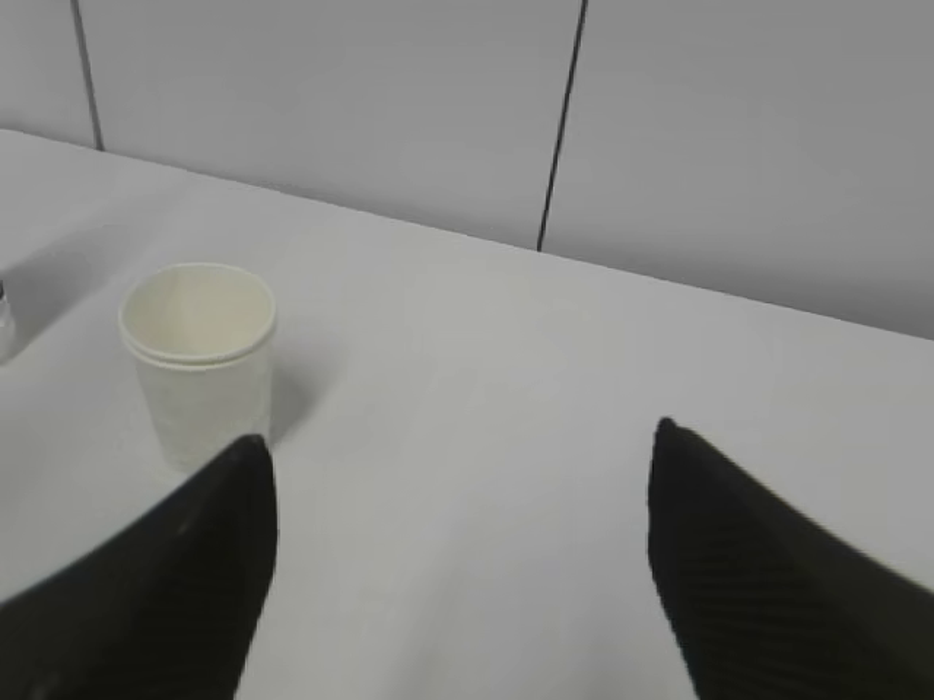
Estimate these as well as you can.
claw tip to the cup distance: 20.6 cm.
